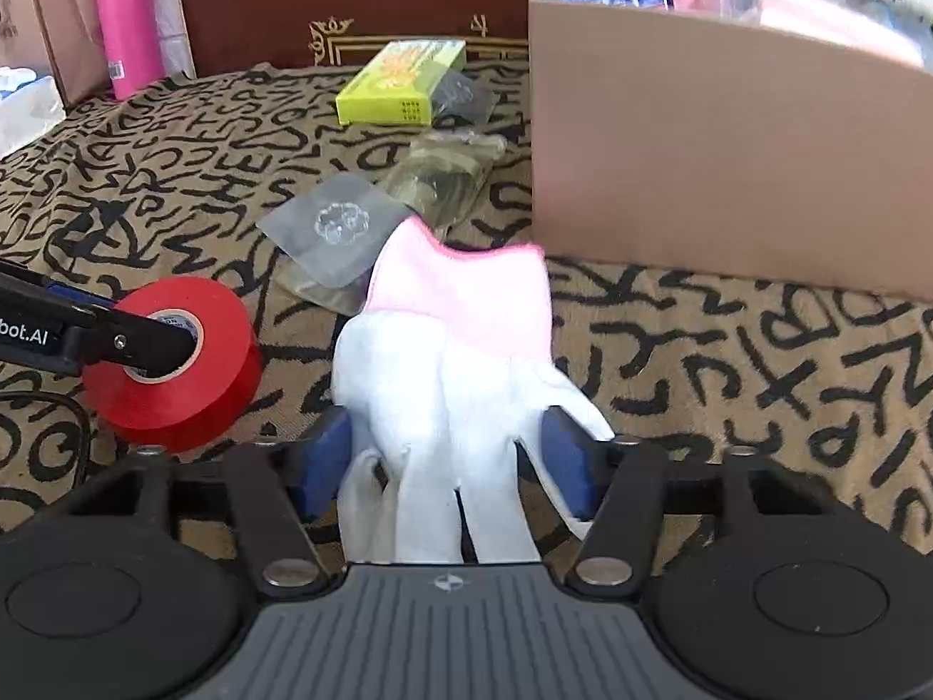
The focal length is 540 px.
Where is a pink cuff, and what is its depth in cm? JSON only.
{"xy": [469, 294], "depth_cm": 19.8}
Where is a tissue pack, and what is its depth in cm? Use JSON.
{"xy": [9, 112], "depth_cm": 38.8}
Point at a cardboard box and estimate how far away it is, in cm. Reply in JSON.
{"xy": [755, 140], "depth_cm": 17.3}
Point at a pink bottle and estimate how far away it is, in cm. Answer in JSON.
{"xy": [122, 4], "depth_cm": 42.9}
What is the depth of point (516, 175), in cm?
28.7
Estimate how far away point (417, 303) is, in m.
0.183
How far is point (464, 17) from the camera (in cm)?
42.4
